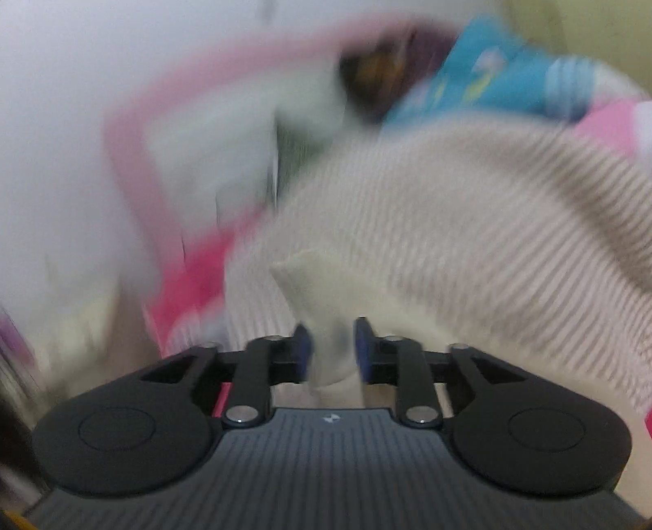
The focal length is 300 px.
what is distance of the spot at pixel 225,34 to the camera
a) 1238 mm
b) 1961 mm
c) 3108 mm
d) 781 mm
d

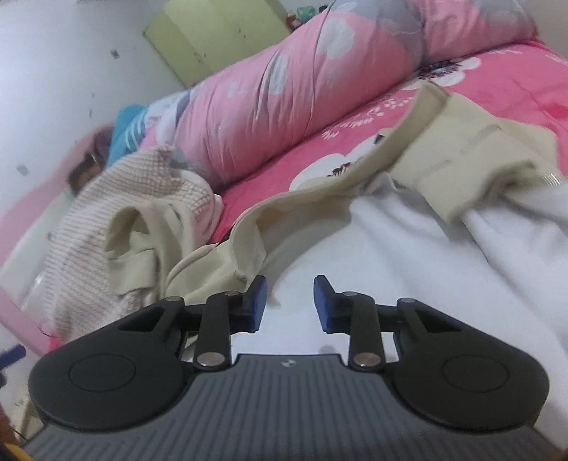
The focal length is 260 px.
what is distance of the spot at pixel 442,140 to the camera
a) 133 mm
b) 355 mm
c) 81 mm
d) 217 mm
d

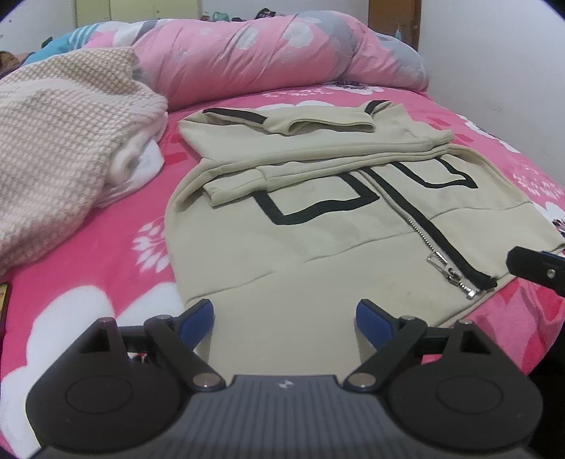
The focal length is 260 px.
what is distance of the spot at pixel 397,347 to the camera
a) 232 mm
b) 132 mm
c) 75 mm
c

